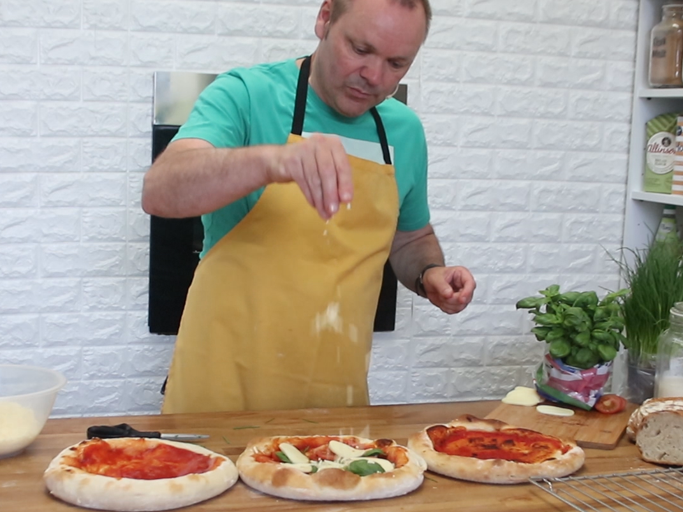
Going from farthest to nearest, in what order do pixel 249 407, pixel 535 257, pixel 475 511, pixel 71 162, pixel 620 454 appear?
pixel 535 257 > pixel 71 162 > pixel 249 407 > pixel 620 454 > pixel 475 511

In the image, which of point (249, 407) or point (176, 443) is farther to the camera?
point (249, 407)

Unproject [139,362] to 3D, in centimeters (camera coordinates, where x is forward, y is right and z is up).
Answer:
(314, -65, -34)

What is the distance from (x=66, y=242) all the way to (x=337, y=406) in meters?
1.24

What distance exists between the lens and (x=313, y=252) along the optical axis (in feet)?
7.07

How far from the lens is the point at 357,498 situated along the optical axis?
1.50 meters

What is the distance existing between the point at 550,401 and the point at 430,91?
1.51 meters

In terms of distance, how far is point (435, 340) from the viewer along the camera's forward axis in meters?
3.46

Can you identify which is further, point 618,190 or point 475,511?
point 618,190

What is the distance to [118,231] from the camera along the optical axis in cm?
307

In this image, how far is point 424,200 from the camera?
2494 millimetres

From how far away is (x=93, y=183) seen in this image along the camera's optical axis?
3.03m

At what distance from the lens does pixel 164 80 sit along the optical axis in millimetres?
3006

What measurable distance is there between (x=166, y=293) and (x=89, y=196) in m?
0.39

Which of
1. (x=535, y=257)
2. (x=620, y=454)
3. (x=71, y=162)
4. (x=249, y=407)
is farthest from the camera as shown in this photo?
(x=535, y=257)

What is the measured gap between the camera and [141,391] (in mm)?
3163

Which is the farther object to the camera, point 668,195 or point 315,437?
point 668,195

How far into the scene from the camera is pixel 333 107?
2227 mm

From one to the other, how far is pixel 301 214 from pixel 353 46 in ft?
1.23

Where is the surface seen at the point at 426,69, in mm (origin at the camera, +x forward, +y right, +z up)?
(3325, 289, 633)

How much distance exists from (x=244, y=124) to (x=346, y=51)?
0.98ft

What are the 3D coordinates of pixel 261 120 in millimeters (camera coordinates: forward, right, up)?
(2187, -179, 304)

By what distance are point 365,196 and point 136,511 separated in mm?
1017
